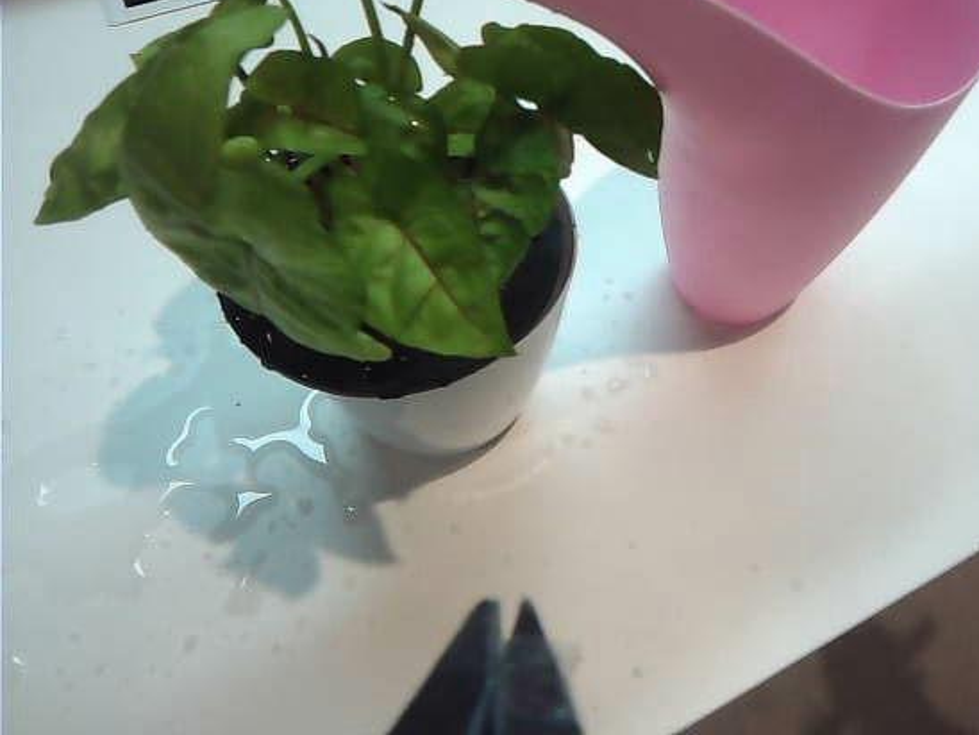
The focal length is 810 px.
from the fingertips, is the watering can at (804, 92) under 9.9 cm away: no
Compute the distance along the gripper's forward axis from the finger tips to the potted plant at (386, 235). about 13.7 cm
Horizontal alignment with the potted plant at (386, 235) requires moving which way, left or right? left
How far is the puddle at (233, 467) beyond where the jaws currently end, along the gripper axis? about 24.7 cm
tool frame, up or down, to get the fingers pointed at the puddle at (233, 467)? down
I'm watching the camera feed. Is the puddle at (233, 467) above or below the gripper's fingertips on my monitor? above
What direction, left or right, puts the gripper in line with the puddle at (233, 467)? left
